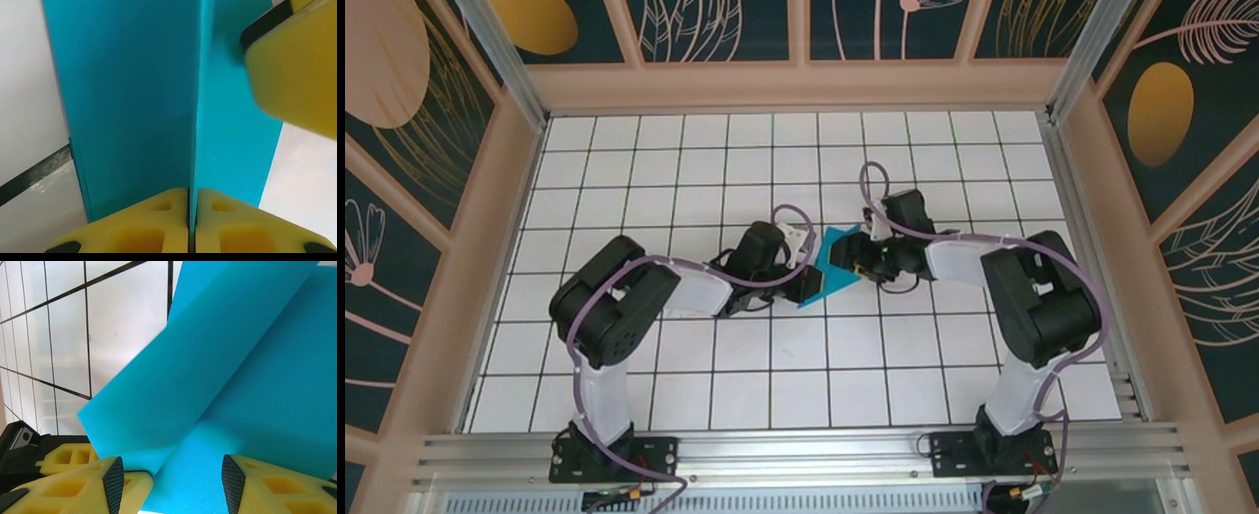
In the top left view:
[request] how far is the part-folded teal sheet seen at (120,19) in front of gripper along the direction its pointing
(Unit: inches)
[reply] around 1.4 inches
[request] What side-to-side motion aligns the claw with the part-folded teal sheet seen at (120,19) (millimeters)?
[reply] left 23 millimeters
